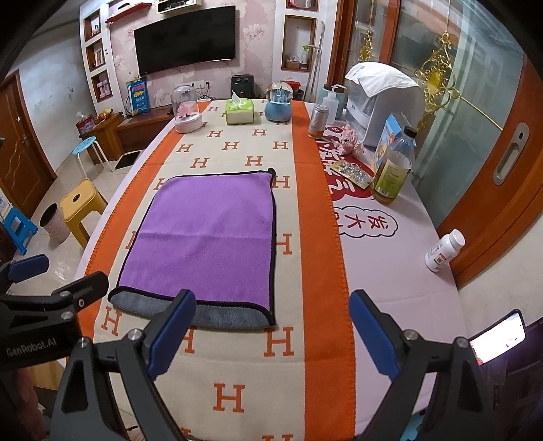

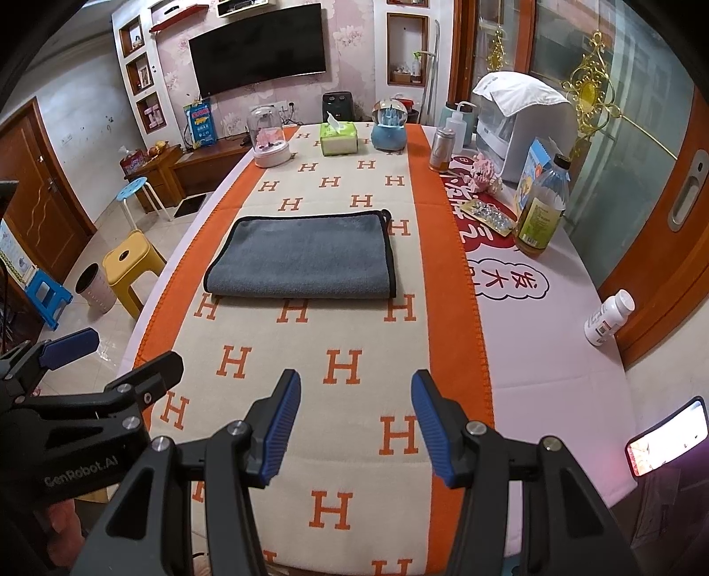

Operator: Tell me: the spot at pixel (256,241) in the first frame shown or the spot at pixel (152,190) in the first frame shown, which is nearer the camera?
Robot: The spot at pixel (256,241) in the first frame shown
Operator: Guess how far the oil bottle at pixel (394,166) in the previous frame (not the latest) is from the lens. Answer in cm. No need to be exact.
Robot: 38 cm
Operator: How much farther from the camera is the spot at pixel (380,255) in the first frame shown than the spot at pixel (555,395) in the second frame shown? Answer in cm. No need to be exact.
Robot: 9 cm
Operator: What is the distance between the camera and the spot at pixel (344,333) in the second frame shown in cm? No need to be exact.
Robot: 36 cm
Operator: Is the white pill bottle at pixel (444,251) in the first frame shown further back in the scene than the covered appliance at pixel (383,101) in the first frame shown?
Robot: No
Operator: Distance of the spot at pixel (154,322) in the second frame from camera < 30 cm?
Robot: No
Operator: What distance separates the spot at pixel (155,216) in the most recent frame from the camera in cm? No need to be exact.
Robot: 193 cm
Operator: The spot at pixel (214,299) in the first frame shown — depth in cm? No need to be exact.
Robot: 31 cm
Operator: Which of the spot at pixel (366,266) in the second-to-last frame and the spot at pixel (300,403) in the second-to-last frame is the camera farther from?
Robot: The spot at pixel (366,266) in the second-to-last frame
